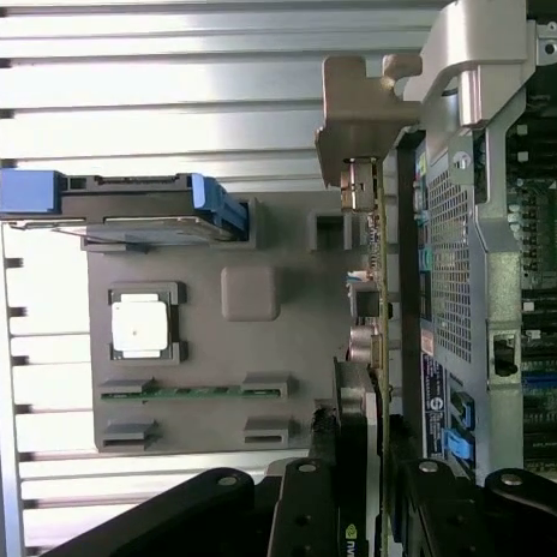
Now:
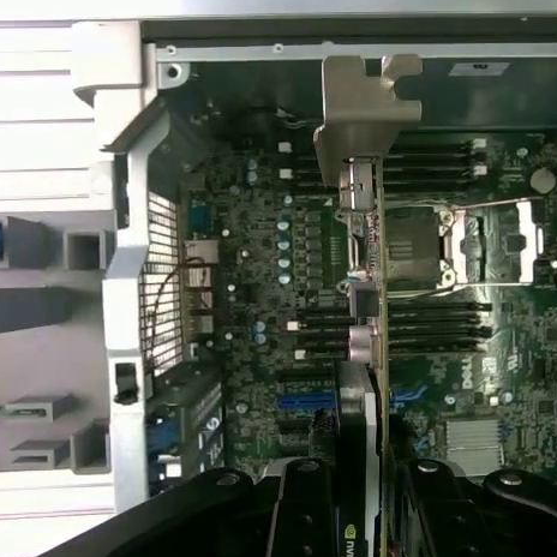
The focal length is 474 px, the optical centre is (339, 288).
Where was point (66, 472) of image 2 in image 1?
[282, 452]
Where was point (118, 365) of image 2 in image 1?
[497, 335]
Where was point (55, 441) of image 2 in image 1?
[277, 421]
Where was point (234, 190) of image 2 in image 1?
hidden
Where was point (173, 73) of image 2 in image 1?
[550, 50]
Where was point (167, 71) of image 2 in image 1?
[544, 47]
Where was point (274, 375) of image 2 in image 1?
hidden
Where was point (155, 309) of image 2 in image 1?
hidden
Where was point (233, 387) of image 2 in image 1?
hidden
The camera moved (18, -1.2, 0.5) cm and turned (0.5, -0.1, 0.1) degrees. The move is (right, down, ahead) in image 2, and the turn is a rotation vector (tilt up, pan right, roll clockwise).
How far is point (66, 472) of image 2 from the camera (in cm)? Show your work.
In image 1: (282, 452)
Lens distortion: small
Corrected for the turn = (282, 452) rotated by (-0.5, 0.1, -0.1) degrees = (283, 457)
Shift in x = 283 − 66 = 217 px
Pixels from centre = 283 − 339 = -56 px
Depth = (focal length × move right − pixels from centre × move ahead) / shift = (474 × 18 − (-56) × 0.5) / 217 = (8532 − (-28)) / 217 = 8560 / 217 = 39.4 cm
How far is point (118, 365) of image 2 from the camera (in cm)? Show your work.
In image 1: (497, 335)
Lens distortion: small
Corrected for the turn = (497, 335) rotated by (-0.5, 0.1, -0.1) degrees = (498, 339)
Shift in x = 498 − 118 = 380 px
Pixels from centre = 498 − 339 = 159 px
Depth = (focal length × move right − pixels from centre × move ahead) / shift = (474 × 18 − 159 × 0.5) / 380 = (8532 − 79.5) / 380 = 8452.5 / 380 = 22.2 cm
